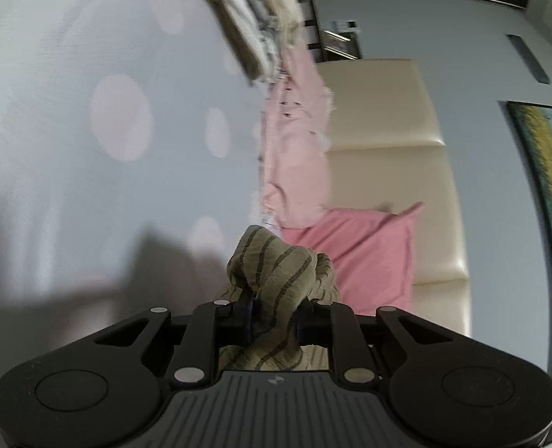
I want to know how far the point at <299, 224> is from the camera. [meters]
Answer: 0.638
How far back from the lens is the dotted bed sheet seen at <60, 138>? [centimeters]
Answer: 13.4
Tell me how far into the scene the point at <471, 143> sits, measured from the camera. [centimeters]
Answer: 92.6
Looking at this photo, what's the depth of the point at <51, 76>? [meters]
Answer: 0.118
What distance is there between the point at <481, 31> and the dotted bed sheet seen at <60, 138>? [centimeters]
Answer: 201.4
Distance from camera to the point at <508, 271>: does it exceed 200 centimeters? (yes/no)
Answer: No
